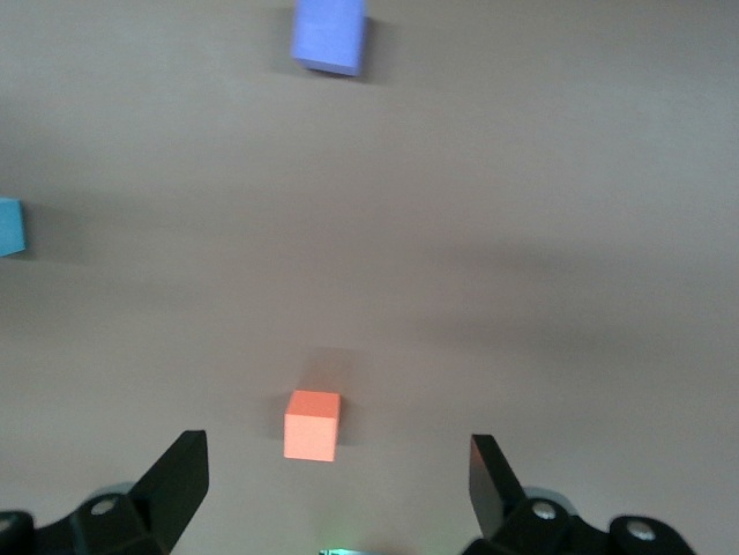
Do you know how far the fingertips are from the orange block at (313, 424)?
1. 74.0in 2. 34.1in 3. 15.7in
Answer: 3
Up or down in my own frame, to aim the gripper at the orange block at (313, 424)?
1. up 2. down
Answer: 2
